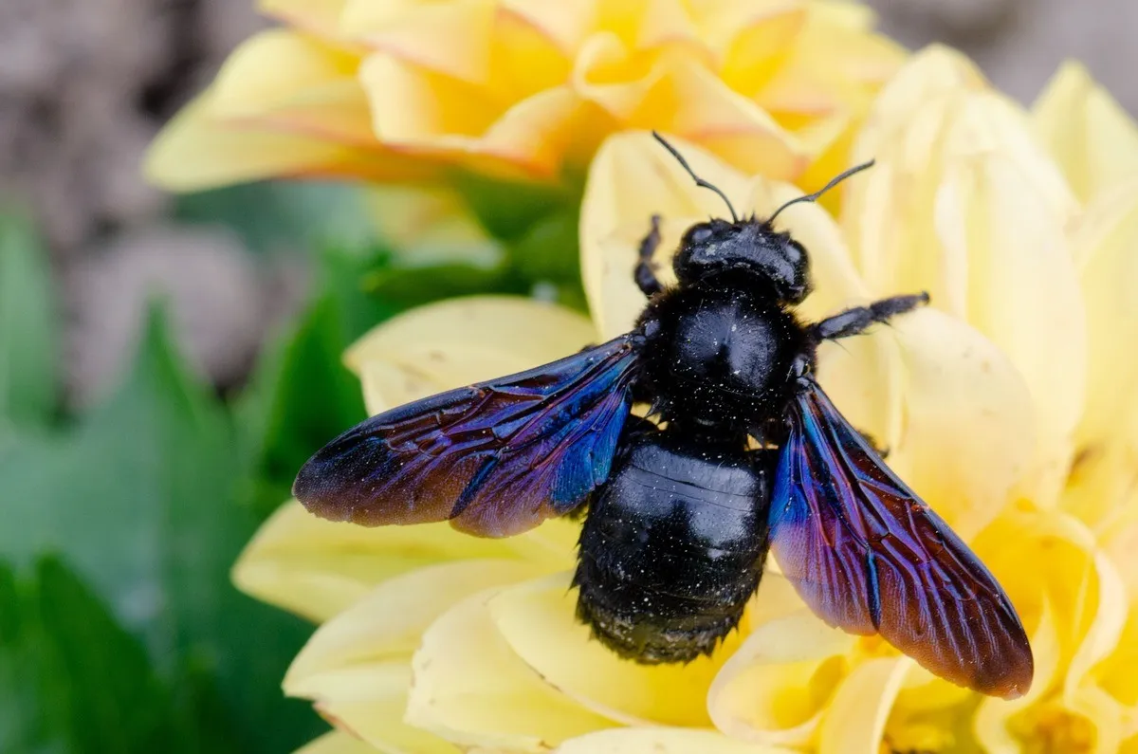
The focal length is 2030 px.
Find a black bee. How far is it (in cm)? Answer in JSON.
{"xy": [692, 471], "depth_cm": 10.0}
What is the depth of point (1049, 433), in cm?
10.4
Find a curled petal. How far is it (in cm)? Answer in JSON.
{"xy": [370, 556], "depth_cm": 11.3}
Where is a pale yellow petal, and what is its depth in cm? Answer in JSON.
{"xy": [977, 232], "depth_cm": 10.4}
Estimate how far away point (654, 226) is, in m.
0.109
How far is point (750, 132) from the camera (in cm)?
10.9
